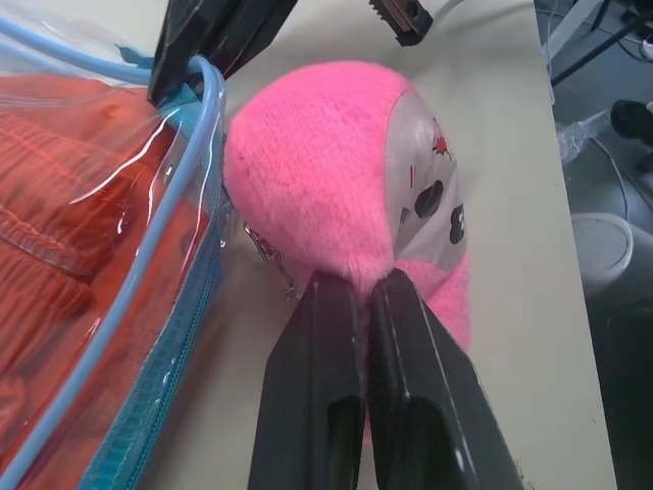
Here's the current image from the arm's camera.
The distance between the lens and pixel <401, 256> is 10 cm.
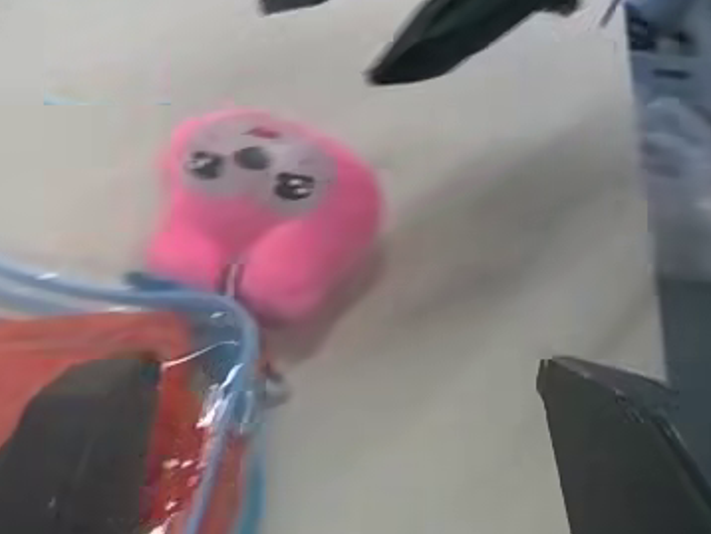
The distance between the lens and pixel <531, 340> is 30 cm.
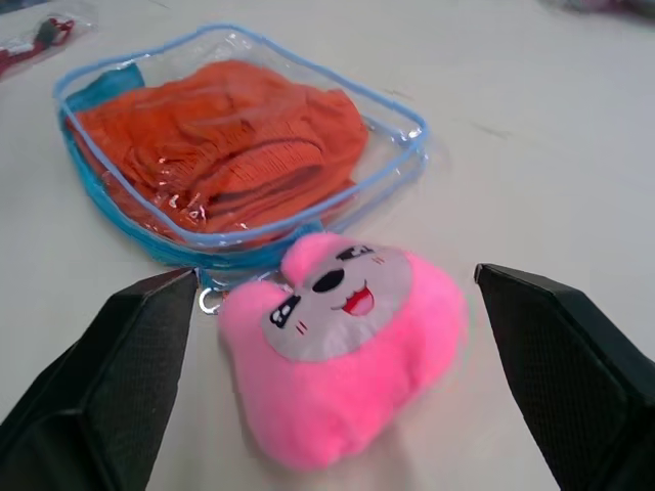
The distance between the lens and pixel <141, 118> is 28 cm.
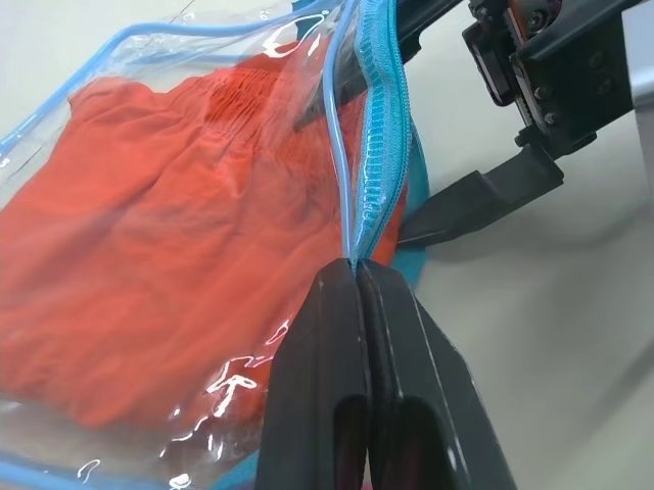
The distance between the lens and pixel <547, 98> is 12 cm.
